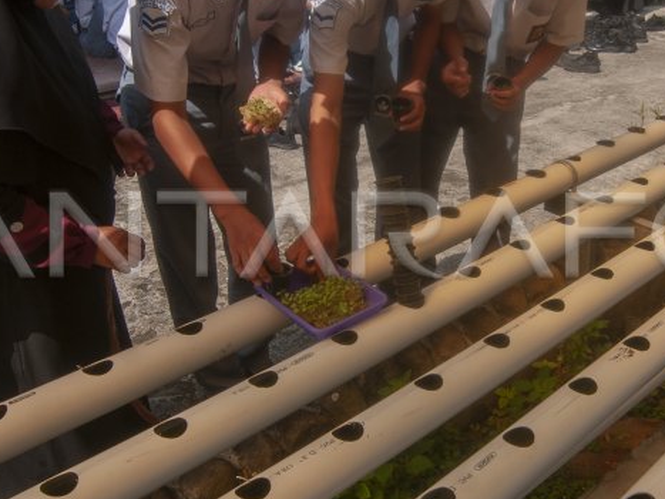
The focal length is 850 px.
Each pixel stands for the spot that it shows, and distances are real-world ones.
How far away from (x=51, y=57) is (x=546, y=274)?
1814 mm

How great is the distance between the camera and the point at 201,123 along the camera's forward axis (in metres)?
3.37

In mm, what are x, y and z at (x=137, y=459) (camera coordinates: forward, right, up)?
(2122, -453, -502)

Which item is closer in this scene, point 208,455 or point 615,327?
point 208,455

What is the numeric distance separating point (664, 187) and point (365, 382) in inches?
61.4

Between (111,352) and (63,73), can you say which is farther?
(111,352)

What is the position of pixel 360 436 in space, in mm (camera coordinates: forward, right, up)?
(2153, 82, -471)

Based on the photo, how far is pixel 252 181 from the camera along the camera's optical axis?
3.65m

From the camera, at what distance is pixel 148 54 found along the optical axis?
2805 mm

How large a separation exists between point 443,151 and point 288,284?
5.52 feet

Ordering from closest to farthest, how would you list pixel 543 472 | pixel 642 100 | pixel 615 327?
pixel 543 472, pixel 615 327, pixel 642 100

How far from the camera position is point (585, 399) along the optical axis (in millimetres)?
2252

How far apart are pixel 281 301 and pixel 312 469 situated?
631 millimetres

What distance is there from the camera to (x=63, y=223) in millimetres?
2685

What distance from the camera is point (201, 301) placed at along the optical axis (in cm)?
369

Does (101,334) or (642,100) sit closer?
(101,334)

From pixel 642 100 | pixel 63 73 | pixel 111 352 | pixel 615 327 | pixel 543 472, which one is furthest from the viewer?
pixel 642 100

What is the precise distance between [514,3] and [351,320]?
71.8 inches

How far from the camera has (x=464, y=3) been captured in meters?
3.71

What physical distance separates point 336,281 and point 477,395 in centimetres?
54

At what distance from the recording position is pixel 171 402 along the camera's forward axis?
3989 mm

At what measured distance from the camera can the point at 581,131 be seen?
6934 mm

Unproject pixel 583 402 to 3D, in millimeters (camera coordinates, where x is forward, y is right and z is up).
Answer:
(2242, 687, -416)
